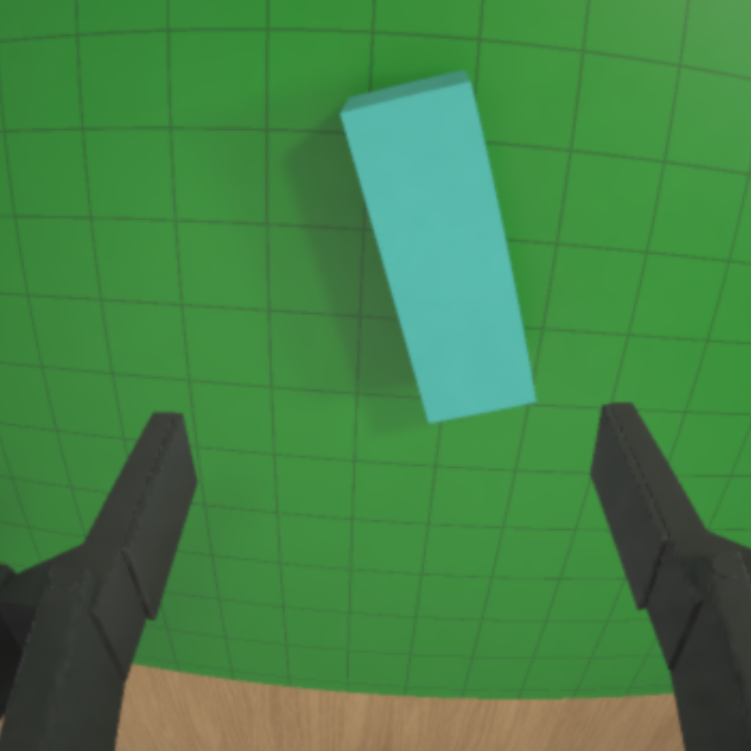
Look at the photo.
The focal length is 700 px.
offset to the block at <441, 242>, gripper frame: 17 mm to the right / 2 mm up / 105 mm forward
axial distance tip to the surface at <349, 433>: 137 mm
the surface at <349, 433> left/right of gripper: left
